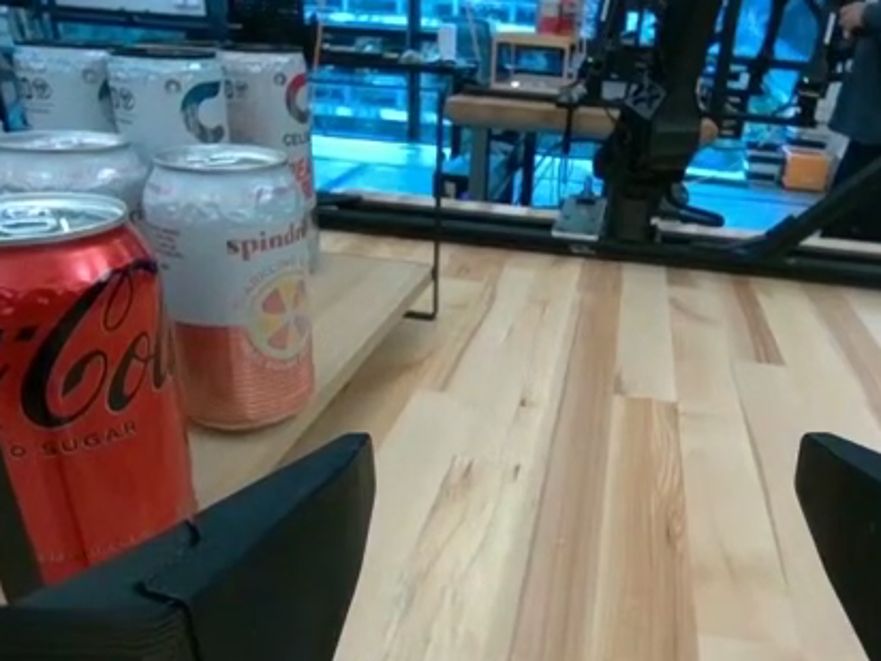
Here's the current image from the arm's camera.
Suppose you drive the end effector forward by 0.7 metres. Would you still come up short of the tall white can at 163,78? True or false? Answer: False.
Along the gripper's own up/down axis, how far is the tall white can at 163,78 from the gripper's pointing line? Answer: It's 0.064 metres up.
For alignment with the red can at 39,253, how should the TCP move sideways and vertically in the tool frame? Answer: Slide 0.147 metres to the left and 0.014 metres up.
